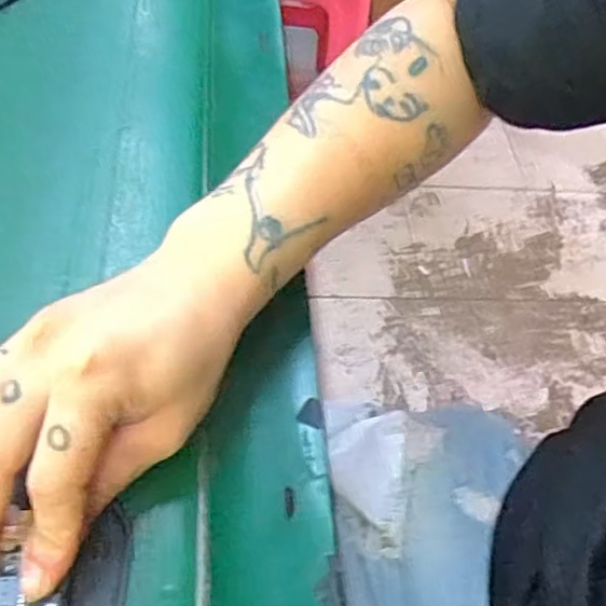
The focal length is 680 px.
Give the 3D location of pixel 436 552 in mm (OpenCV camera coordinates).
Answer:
(83, 155, 444)

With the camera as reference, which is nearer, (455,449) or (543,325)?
(455,449)

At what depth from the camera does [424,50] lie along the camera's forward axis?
13.37 inches

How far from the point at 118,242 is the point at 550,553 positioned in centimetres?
28.1

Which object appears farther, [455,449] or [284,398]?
[455,449]

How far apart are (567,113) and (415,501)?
0.858 ft

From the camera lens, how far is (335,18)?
1.26 meters

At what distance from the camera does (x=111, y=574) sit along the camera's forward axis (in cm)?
27.6

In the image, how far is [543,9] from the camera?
293 mm

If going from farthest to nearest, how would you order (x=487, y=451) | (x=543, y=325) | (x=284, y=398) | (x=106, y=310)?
1. (x=543, y=325)
2. (x=487, y=451)
3. (x=284, y=398)
4. (x=106, y=310)

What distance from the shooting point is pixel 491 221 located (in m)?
1.46

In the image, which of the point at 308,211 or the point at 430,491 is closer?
the point at 308,211

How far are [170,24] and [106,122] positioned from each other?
0.12 meters

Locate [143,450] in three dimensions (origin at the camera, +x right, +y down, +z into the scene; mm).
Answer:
(-62, 57, 269)

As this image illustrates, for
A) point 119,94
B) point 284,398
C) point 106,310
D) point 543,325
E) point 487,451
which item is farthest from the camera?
point 543,325

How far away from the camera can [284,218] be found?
307mm

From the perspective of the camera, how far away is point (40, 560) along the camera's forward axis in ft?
0.81

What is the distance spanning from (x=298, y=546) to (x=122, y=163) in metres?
0.24

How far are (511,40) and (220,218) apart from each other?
0.514 ft

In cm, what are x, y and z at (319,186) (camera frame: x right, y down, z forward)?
(0.8, -5.5, 31.7)

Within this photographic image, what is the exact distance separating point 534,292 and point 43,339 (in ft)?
4.14

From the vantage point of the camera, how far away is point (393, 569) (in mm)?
451

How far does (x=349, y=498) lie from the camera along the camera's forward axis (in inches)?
18.64
